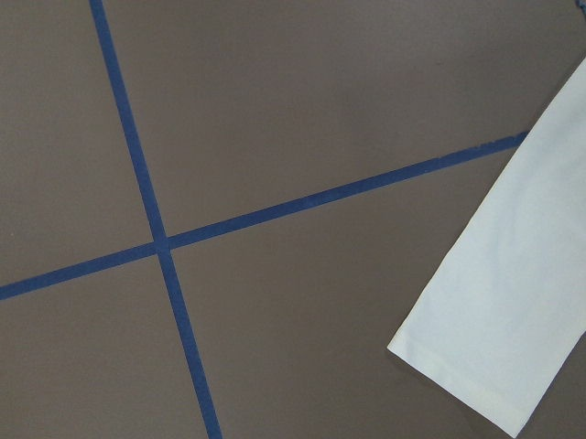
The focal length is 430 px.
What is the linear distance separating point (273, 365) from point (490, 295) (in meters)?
0.18

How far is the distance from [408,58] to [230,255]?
0.22 metres

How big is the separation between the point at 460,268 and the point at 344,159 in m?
0.13

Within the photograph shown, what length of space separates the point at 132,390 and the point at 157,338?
0.137 feet

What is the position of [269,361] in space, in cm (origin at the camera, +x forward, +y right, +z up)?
(32.9, -1.8, -10.8)

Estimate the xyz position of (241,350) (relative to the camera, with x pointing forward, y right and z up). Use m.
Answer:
(0.329, -0.040, -0.099)

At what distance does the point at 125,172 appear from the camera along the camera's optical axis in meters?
0.34

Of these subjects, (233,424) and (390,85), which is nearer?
(233,424)

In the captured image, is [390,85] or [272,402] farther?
[390,85]

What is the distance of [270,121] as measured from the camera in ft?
1.14

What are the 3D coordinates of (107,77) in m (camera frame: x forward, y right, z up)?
(0.344, -0.150, 0.117)

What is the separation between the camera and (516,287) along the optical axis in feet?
1.11

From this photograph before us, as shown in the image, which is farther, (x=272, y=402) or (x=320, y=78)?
(x=320, y=78)

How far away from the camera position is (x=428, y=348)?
1.092ft

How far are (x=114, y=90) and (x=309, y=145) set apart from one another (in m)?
0.16

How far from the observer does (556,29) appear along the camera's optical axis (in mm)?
364

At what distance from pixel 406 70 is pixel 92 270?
0.30 metres

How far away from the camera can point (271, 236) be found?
0.34 meters

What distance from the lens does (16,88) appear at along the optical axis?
34.0 cm

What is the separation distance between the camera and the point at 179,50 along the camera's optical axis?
0.35 metres

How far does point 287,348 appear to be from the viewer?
1.083ft
